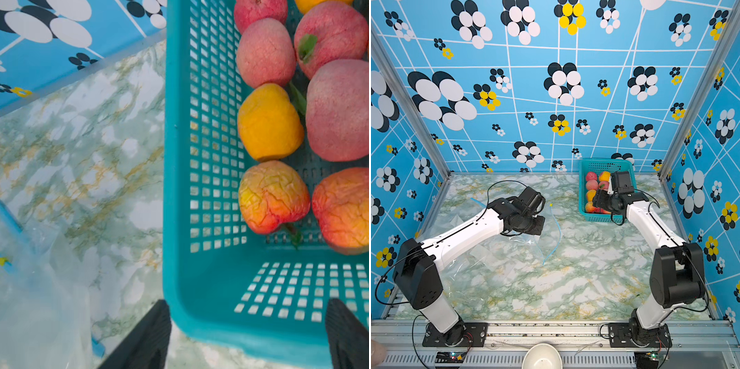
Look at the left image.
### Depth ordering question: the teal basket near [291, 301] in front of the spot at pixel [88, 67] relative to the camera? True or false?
True.

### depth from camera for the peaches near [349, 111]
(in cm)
It's roughly 14.8 cm from the lens.

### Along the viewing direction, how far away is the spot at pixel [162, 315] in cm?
Close to 8.9 cm.

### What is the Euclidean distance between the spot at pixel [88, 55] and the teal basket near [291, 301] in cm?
Best guess: 49.2 cm.

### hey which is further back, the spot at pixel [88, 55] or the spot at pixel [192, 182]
I think the spot at pixel [88, 55].

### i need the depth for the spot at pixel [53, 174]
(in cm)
Roughly 47.9 cm.

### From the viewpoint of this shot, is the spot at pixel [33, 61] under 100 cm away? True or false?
True.

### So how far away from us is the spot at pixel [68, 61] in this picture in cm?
Roughly 48.7 cm.

